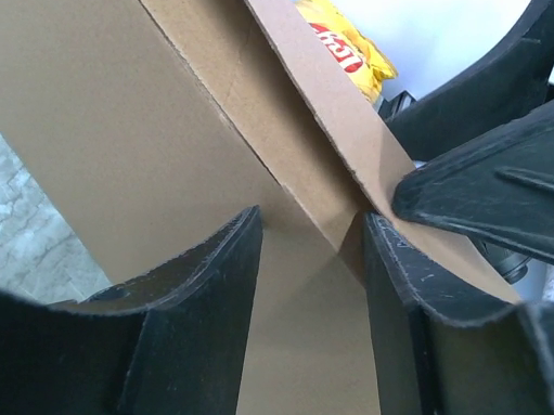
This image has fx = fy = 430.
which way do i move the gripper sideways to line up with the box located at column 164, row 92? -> Left
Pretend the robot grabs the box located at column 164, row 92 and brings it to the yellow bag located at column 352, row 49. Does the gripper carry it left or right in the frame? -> Right
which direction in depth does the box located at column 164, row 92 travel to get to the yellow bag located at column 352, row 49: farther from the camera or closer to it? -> Farther
